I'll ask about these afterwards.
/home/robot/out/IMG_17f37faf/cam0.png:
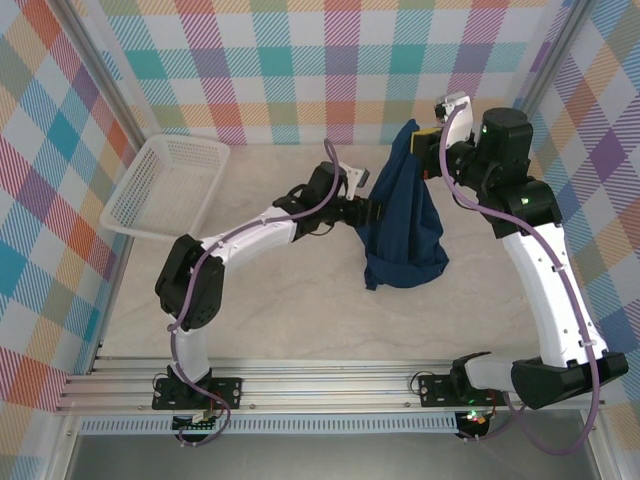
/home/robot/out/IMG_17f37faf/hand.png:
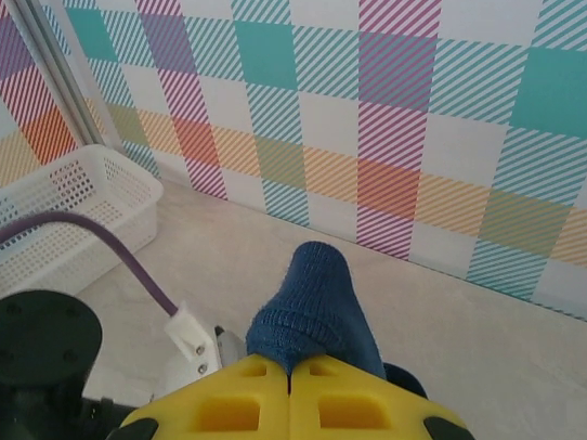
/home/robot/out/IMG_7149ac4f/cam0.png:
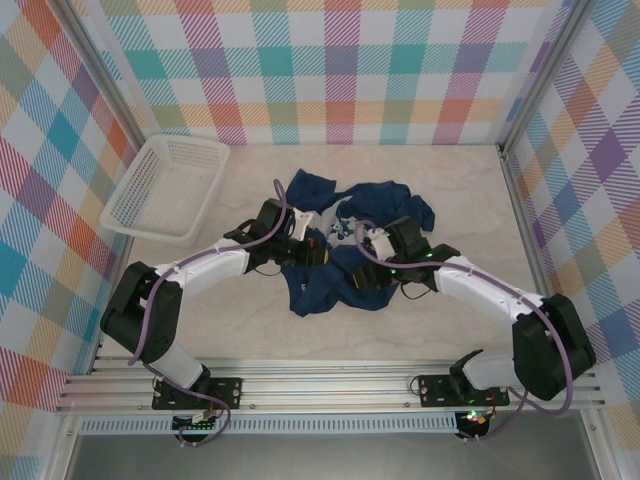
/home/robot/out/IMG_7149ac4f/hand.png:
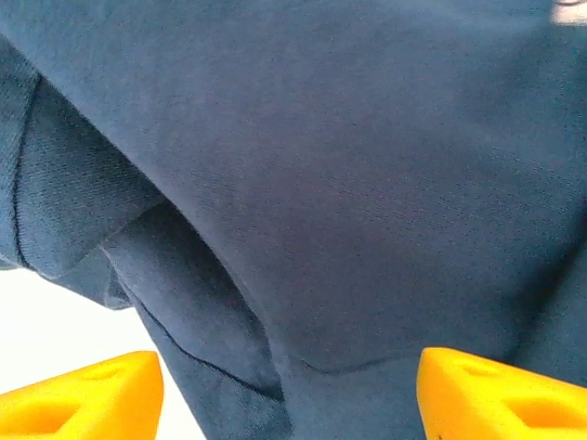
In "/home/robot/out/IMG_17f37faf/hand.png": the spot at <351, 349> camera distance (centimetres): 9.0
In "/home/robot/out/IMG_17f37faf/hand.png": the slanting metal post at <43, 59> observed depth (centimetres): 76.0
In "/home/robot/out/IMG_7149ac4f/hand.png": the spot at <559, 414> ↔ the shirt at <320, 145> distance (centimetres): 7.5
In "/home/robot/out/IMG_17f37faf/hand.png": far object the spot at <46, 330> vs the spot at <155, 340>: spot at <155, 340>
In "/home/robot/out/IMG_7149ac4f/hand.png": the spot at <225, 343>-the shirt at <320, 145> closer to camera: shirt at <320, 145>
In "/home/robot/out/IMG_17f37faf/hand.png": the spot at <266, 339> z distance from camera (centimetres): 8.2
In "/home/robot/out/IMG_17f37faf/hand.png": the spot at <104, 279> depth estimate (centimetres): 69.3
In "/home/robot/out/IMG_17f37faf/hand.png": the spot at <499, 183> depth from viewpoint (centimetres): 51.5
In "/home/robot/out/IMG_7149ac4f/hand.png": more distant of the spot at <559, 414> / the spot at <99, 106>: spot at <99, 106>
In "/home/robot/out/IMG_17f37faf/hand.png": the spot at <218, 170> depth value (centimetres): 77.0
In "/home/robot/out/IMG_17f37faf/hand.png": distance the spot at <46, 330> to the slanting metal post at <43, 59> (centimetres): 73.4
